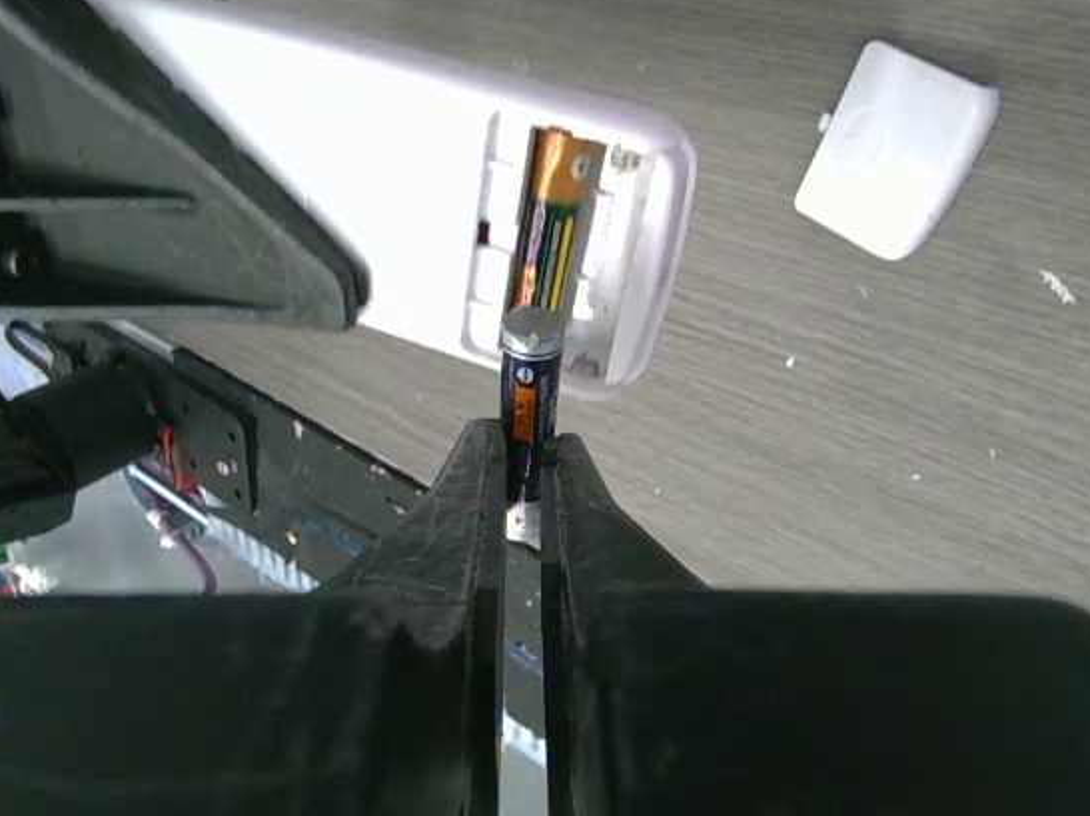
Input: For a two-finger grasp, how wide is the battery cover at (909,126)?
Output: 39 millimeters
